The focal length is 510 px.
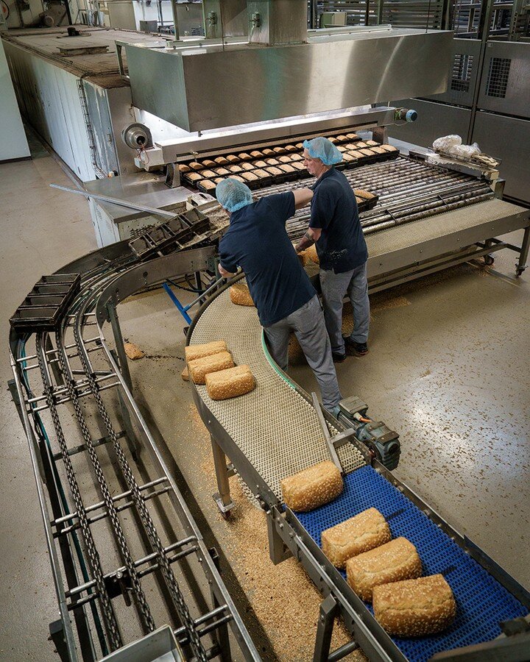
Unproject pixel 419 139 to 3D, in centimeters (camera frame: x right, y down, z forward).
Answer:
(224, -278, 738)

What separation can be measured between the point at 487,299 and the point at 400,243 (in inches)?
51.8

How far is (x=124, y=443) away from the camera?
3.54m

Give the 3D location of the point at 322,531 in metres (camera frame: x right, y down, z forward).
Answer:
(0.20, 0.69, 1.75)

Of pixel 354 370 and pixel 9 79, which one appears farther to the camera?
pixel 9 79

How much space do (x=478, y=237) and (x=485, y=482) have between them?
2205mm

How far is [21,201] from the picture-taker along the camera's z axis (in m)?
7.66

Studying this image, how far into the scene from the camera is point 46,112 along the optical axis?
353 inches

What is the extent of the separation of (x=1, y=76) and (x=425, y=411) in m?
9.34

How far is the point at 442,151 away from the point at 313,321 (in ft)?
10.0

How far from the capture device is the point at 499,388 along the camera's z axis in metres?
3.67

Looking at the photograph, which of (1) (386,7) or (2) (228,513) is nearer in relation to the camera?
(2) (228,513)

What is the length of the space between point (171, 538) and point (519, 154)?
5.85 meters

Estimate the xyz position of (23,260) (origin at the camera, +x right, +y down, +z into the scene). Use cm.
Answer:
(-277, -81, 586)

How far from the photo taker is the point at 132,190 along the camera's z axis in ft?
14.3

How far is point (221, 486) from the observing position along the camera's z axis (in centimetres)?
271

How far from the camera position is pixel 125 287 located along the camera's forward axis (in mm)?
3209

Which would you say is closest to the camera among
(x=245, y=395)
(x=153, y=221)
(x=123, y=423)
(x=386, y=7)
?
(x=245, y=395)

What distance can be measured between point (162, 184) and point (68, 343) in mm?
1627

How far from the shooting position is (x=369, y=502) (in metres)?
1.85

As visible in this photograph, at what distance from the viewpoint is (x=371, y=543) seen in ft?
5.46

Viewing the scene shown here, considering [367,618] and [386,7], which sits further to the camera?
[386,7]

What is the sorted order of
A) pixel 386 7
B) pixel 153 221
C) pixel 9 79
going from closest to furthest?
pixel 153 221 → pixel 386 7 → pixel 9 79
